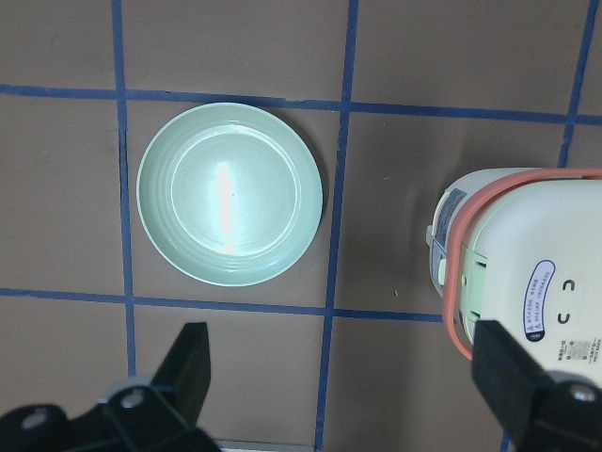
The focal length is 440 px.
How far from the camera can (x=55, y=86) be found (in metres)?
0.48

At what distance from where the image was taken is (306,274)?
511 mm

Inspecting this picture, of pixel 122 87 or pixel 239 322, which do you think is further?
pixel 239 322

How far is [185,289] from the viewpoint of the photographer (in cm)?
51.8

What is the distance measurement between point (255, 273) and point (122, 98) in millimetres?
244

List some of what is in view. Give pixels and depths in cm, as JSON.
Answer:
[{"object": "cooker", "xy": [527, 273], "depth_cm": 32.2}]

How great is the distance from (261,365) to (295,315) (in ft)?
0.25

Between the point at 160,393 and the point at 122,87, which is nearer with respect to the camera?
the point at 160,393

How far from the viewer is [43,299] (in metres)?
0.52

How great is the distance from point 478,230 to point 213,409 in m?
0.39

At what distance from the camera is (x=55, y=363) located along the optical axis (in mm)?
538

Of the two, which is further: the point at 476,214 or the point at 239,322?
the point at 239,322

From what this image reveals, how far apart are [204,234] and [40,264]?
0.660ft

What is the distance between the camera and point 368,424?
0.54 meters

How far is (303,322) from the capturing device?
52.2 centimetres

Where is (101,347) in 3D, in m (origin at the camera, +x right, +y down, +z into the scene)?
(-0.248, 0.146, 0.533)

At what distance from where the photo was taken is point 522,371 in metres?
0.11

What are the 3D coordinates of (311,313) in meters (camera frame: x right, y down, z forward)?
(0.010, 0.102, 0.520)
